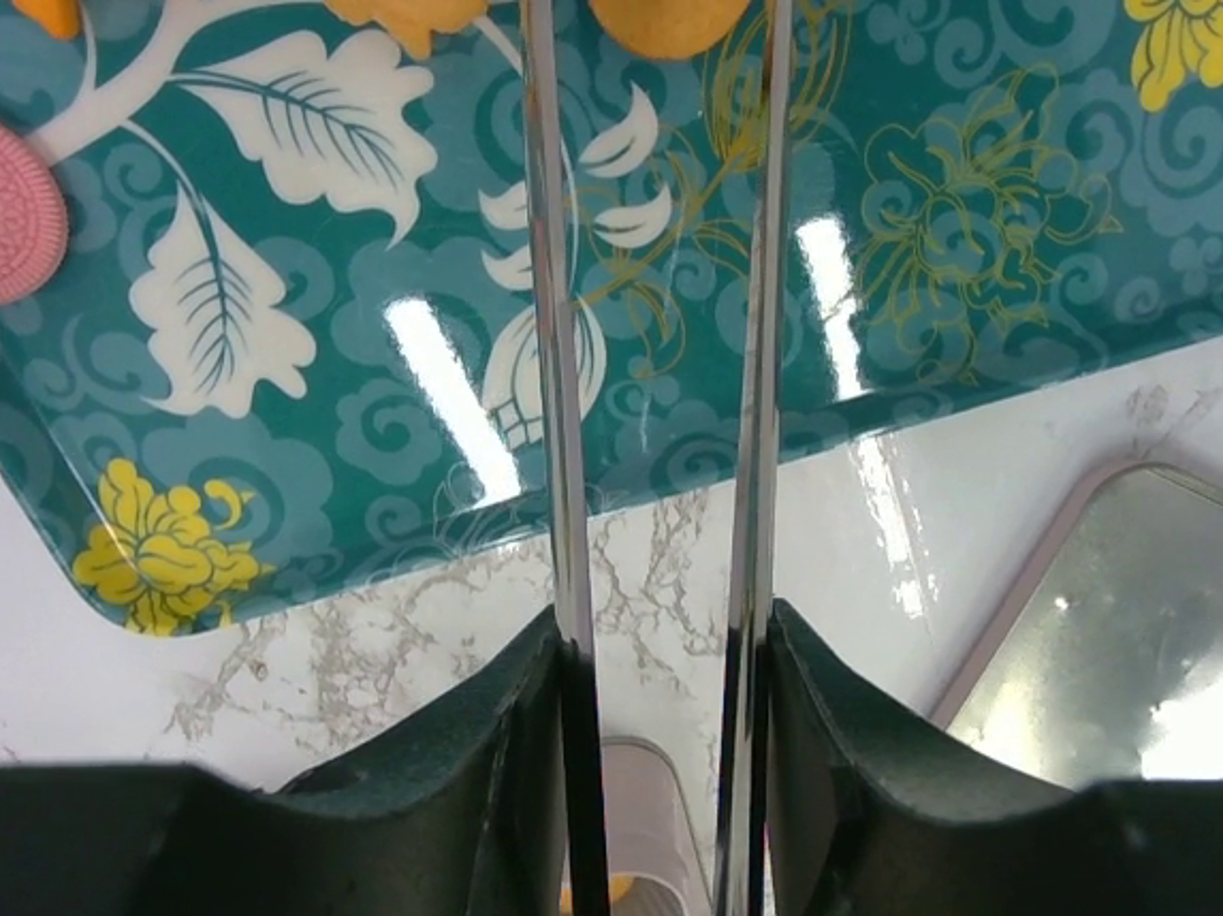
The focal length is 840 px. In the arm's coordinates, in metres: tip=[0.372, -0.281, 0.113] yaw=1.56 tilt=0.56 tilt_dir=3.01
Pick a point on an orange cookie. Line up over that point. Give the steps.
Orange cookie: at (652, 37)
Spot straight below the gripper: (648, 486)
Offset right in the picture ≈ 0.003 m
Offset up in the picture ≈ 0.108 m
Picture right, in the arm's axes = (cos(yaw), sin(yaw)) = (cos(1.56), sin(1.56)) = (0.011, 1.000)
Picture up, in the arm's axes = (-sin(yaw), cos(yaw)) = (-1.000, 0.011)
Move = offset right · picture right + offset up · picture up = 0.003 · (0.011, 1.000) + 0.108 · (-1.000, 0.011) = (-0.108, 0.004) m
New position = tip + move = (0.372, -0.281) + (-0.108, 0.004) = (0.264, -0.277) m
Distance to move = √((-0.108)² + 0.004²) = 0.108 m
Lined up before moving (within 0.02 m)? 0.108 ≥ 0.02, so no
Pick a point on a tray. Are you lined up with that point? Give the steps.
Tray: at (263, 404)
Spot straight below the gripper: (648, 486)
Offset right in the picture ≈ -0.103 m
Offset up in the picture ≈ 0.024 m
Picture right, in the arm's axes = (cos(yaw), sin(yaw)) = (cos(1.56), sin(1.56)) = (0.011, 1.000)
Picture up, in the arm's axes = (-sin(yaw), cos(yaw)) = (-1.000, 0.011)
Move = offset right · picture right + offset up · picture up = -0.103 · (0.011, 1.000) + 0.024 · (-1.000, 0.011) = (-0.025, -0.103) m
New position = tip + move = (0.372, -0.281) + (-0.025, -0.103) = (0.347, -0.384) m
Distance to move = √((-0.025)² + (-0.103)²) = 0.106 m
Lined up (within 0.02 m)? 0.106 ≥ 0.02, so no
